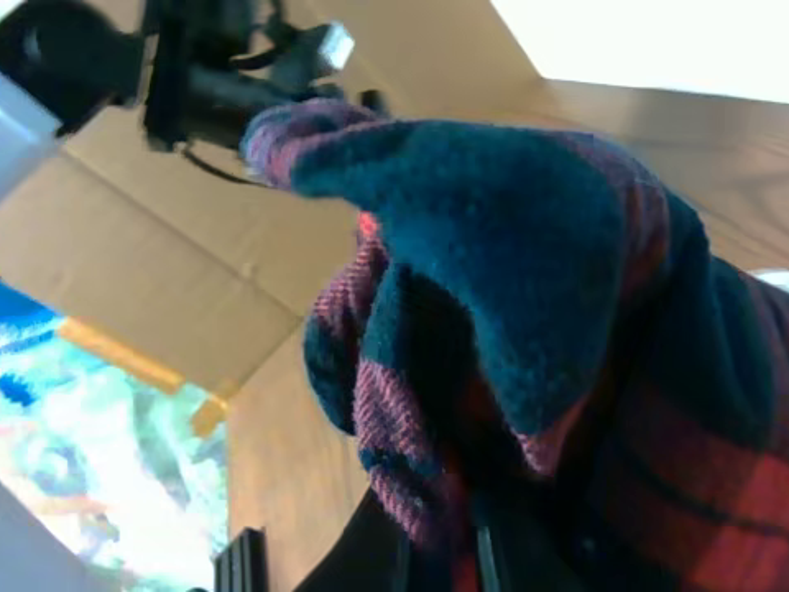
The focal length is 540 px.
Tool tip up/down in camera frame to the plaid garment near (556, 364)	up
the plaid garment near (556, 364) left/right of gripper	right
